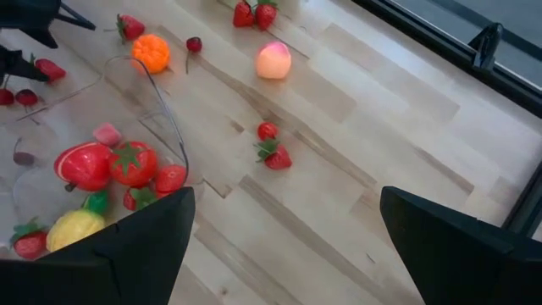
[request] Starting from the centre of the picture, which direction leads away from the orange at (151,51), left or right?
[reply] right
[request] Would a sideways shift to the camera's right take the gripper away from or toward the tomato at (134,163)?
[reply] away from
